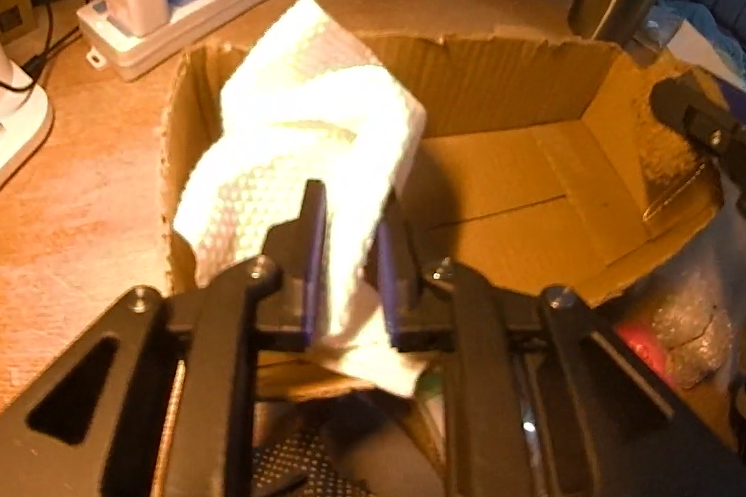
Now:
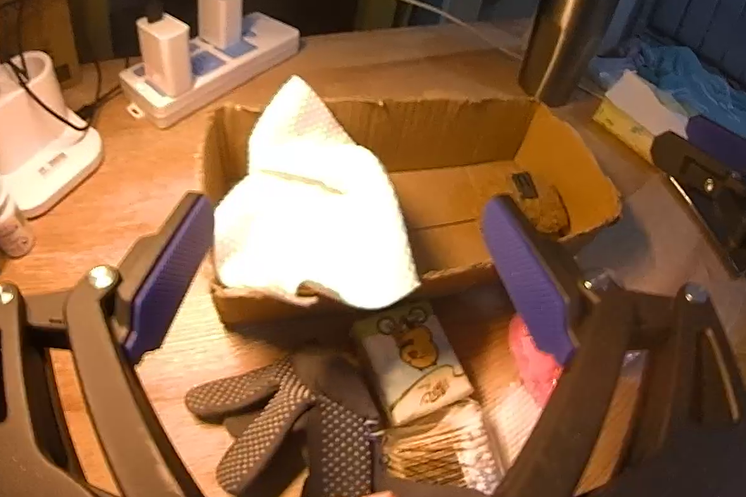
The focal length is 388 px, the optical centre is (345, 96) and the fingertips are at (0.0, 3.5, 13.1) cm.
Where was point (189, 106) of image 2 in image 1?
[164, 47]
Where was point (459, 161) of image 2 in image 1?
[525, 120]
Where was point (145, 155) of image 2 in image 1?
[106, 119]
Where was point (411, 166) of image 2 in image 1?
[466, 128]
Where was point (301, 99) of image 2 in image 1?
[306, 28]
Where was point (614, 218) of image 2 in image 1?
[718, 203]
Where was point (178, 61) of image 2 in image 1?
out of view
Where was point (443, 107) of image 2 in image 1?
[517, 49]
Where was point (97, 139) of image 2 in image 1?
[43, 102]
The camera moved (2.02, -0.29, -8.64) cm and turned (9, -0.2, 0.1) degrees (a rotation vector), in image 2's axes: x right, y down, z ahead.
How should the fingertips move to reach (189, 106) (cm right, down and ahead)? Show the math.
Match in image 1: (164, 47)
Lens distortion: too large to triangulate
Depth by eye ≈ 31.5 cm
Right of the camera ≈ -13.4 cm
Down from the camera ≈ 0.8 cm
From the fingertips = (right, down, depth) - fingertips = (-13.4, 0.8, 31.5) - (0.0, 3.5, 13.1) = (-13.4, -2.7, 18.4) cm
Is that point where the fingertips would close? no
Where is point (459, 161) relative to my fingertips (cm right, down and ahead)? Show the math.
Match in image 1: (525, 120)
Lens distortion: too large to triangulate
Depth by eye ≈ 30.9 cm
Right of the camera ≈ 9.5 cm
Down from the camera ≈ 5.4 cm
From the fingertips = (right, down, depth) - fingertips = (9.5, 5.4, 30.9) - (0.0, 3.5, 13.1) = (9.5, 1.9, 17.8) cm
Is that point where the fingertips would close? no
